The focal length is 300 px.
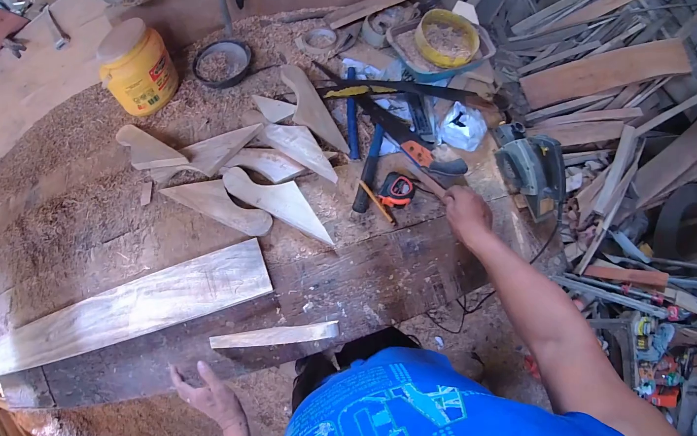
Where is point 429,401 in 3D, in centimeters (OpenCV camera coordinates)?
(7.7, 17.3, 24.3)

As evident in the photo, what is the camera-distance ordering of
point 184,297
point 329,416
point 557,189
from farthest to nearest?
point 557,189 → point 184,297 → point 329,416

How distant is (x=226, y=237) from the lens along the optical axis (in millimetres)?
575

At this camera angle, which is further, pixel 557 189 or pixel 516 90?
pixel 516 90

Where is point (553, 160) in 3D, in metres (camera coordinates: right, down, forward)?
(0.473, -0.144, 0.578)

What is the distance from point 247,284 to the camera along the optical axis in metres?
0.53

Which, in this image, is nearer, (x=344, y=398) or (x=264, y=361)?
(x=344, y=398)

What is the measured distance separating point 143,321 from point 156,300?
2.08 inches

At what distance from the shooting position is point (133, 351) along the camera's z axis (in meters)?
0.47

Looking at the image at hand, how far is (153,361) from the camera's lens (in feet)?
1.58

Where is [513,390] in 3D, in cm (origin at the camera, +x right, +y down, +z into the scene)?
(90.6, 93.5, 128.1)

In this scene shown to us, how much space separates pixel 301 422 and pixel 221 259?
0.34 meters

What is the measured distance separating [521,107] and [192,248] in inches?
79.12

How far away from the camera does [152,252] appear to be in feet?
1.76

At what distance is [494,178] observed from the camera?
711 mm

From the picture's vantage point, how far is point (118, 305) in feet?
1.52

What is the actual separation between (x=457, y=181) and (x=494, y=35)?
6.840ft

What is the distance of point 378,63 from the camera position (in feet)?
2.36

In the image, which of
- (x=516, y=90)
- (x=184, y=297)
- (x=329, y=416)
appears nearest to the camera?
(x=329, y=416)

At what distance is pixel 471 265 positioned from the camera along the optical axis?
0.68m

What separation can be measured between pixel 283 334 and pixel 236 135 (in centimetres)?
38.9

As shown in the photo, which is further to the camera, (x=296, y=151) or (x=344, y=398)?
(x=296, y=151)

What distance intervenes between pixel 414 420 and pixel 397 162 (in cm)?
53.3
